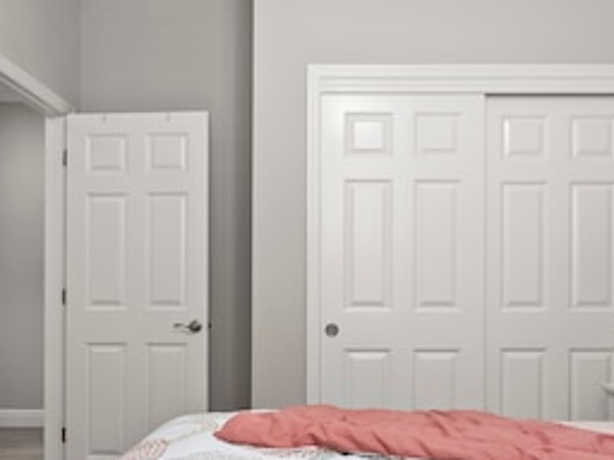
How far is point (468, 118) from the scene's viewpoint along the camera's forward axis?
3.27 m

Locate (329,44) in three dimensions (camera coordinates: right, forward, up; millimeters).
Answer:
(108, 3288, 878)

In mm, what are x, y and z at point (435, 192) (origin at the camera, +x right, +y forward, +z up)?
(617, 3259, 168)

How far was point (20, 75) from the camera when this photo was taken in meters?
3.18

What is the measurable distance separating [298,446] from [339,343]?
162 centimetres

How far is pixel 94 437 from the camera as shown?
11.7 feet

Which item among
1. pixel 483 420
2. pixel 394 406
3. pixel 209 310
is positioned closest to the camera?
pixel 483 420

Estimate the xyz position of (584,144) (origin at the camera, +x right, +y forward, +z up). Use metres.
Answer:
(1.34, 3.30, 0.40)

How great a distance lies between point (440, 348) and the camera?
3192 mm

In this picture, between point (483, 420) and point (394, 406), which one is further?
point (394, 406)

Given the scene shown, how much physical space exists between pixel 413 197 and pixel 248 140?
1.17m

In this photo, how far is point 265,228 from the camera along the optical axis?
3243 mm

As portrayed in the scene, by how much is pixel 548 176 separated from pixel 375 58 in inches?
39.7

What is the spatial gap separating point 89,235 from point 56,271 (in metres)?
0.27

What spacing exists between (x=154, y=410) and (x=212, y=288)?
76 centimetres

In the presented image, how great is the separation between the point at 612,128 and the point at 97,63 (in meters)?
2.86

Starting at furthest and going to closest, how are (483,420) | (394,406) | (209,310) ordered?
(209,310)
(394,406)
(483,420)

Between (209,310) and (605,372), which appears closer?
(605,372)

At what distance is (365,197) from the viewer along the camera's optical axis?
3.25 m

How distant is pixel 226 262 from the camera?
3882 millimetres

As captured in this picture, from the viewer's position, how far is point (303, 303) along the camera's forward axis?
322 centimetres

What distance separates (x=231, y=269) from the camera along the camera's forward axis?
388cm
